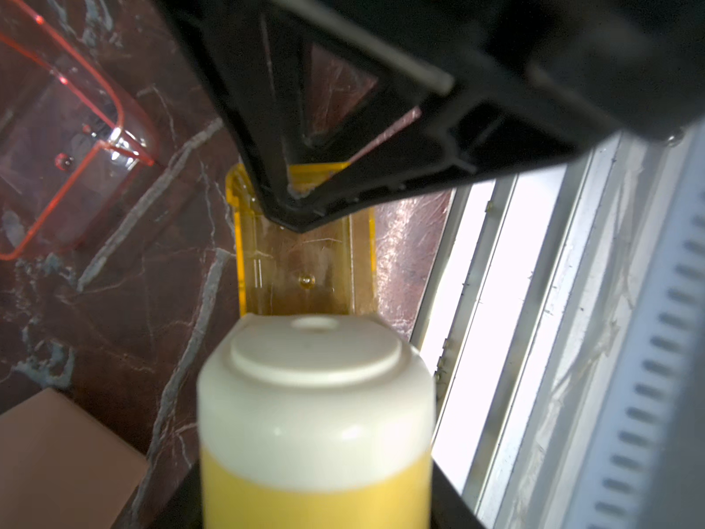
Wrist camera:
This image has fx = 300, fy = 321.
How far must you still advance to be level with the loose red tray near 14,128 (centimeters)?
Roughly 6.5 centimeters.

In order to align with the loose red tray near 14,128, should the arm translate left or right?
Confirmed: left.

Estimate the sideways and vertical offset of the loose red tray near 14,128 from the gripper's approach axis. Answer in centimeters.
It's 11.8 centimeters to the left and 8.0 centimeters up in the gripper's frame.

